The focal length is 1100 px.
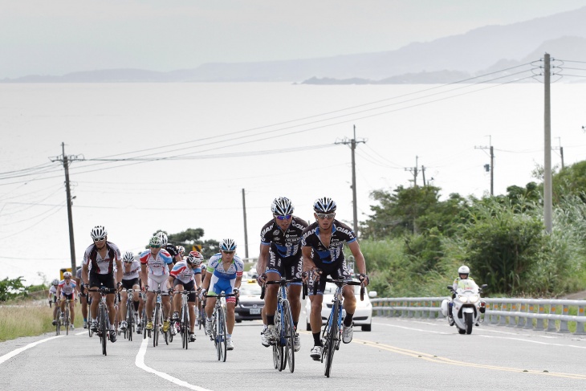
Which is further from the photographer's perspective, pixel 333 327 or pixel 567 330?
pixel 567 330

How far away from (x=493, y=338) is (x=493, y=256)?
18077 mm

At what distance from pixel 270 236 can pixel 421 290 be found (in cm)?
3847

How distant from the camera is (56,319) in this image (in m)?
31.0

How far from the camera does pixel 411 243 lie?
218 ft

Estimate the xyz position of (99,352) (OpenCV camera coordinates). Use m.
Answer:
(-3.29, 2.67, 18.77)

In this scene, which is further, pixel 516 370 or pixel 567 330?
pixel 567 330

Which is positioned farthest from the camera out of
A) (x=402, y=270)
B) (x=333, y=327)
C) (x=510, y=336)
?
(x=402, y=270)

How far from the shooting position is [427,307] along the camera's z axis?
41.2m

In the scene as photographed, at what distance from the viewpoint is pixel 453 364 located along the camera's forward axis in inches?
611

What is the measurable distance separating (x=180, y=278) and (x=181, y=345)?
5.17 ft

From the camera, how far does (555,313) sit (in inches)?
1193

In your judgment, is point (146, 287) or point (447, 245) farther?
point (447, 245)

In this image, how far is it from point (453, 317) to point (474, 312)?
0.55 metres

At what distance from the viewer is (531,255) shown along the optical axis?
42250 millimetres

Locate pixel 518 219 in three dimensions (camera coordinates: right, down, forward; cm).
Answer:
(882, 94, 4325)

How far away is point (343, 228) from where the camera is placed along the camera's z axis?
13008mm

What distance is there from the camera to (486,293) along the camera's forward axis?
42.5 meters

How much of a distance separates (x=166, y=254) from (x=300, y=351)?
3168 millimetres

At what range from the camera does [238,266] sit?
1781cm

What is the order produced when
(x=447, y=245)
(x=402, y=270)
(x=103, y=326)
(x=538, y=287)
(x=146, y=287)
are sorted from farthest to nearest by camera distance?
(x=402, y=270) → (x=447, y=245) → (x=538, y=287) → (x=146, y=287) → (x=103, y=326)

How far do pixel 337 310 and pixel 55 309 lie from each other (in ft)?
66.0

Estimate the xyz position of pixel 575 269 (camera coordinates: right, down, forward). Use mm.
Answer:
(10882, 2848, 42594)
